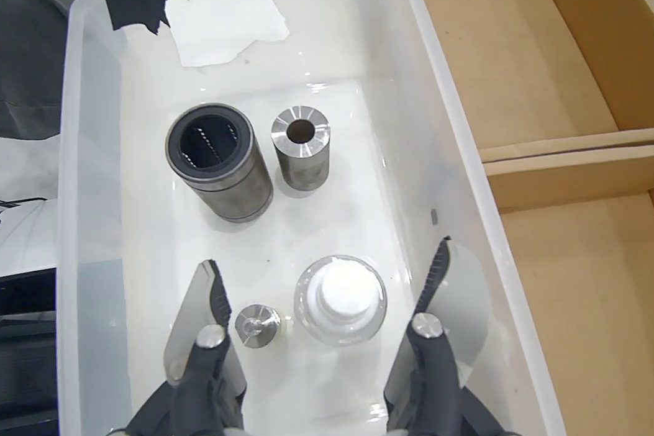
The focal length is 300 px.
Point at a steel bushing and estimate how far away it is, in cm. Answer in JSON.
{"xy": [302, 149], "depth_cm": 18.7}
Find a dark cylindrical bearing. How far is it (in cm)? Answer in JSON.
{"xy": [218, 168], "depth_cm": 16.4}
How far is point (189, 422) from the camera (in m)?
0.066
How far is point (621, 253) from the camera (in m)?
0.221
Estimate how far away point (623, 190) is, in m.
0.221
